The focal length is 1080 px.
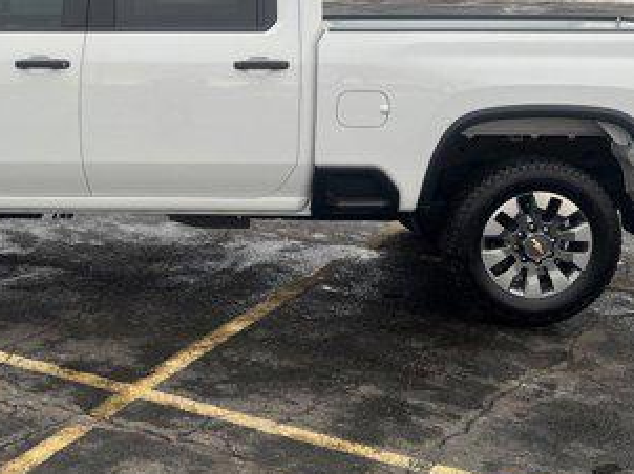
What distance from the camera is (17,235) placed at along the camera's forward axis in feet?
23.4

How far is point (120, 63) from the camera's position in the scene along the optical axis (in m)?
5.24

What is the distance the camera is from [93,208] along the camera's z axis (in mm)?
5491

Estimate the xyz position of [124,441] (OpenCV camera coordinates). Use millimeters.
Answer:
(-756, 805, 4258)

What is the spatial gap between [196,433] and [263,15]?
2.15 m

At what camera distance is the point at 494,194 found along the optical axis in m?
5.63

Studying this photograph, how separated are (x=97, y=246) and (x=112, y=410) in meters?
2.59

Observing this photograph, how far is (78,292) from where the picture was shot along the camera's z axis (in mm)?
6025

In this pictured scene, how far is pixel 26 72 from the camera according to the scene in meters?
5.18

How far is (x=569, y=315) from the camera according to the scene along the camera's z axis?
5.83 m

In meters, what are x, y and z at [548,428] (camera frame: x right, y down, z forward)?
(0.93, 0.78, 4.64)

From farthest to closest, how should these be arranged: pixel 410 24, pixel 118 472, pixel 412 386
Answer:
pixel 410 24
pixel 412 386
pixel 118 472

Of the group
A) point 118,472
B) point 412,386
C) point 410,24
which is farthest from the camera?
point 410,24

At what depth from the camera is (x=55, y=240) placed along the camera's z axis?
7.06 m

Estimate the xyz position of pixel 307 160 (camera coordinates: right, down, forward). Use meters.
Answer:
(-0.05, -0.39, 5.46)

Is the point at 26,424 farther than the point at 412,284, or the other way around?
the point at 412,284

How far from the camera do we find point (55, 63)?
5.17 m

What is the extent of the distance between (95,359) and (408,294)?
2.01 m

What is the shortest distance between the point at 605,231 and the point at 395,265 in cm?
157

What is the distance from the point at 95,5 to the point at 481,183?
7.10 feet

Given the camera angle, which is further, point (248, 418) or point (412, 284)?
point (412, 284)

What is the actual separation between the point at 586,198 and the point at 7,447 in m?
3.14
